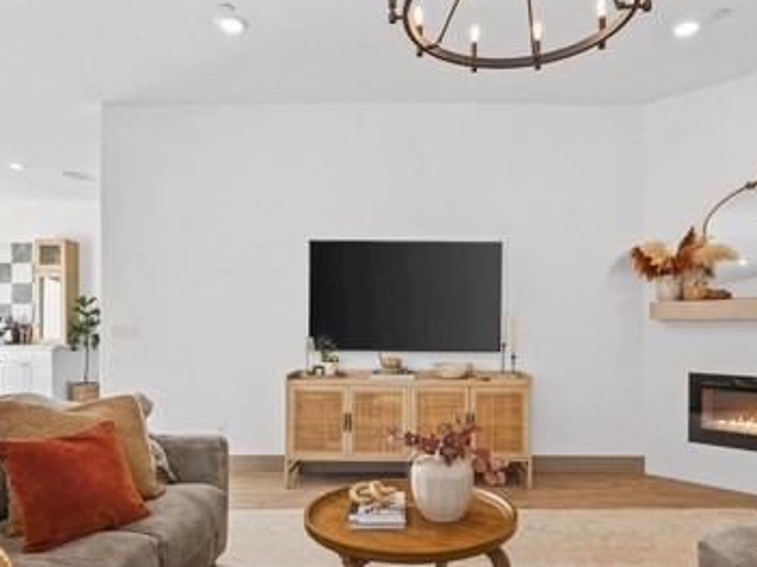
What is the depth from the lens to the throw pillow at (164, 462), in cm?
235.5
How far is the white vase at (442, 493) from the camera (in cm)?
191.7
